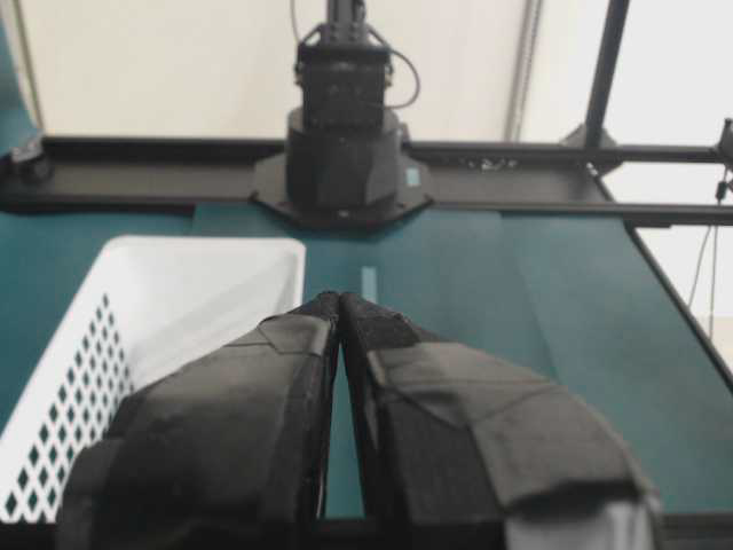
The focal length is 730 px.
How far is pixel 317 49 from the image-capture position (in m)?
0.624

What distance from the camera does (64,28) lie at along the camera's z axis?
1.191 meters

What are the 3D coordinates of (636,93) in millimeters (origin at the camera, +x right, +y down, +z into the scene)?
(483, -302, 1243)

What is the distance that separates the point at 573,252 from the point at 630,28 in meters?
0.668

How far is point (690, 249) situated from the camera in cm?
138.5

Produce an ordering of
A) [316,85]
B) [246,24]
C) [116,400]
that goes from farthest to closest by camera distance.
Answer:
[246,24]
[316,85]
[116,400]

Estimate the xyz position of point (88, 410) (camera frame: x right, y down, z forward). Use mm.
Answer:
(-154, 82, 422)

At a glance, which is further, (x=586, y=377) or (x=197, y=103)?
(x=197, y=103)

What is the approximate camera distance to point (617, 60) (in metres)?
0.786

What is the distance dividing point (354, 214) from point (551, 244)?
0.196 meters

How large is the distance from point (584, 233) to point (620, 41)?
22.0 cm

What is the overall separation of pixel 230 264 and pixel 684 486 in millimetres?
323

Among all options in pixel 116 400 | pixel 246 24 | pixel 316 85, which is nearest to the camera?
pixel 116 400

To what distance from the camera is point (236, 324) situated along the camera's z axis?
0.501 m

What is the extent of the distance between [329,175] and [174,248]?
0.232 metres

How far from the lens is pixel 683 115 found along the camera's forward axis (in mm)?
1249

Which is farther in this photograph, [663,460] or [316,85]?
[316,85]

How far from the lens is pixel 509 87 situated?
121.0 centimetres

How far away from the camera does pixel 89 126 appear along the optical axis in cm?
129.1

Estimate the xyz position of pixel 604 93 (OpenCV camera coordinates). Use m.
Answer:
(0.274, -0.193, 0.795)

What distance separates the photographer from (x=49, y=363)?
37.0 centimetres

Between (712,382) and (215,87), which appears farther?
(215,87)

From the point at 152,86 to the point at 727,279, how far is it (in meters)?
1.092
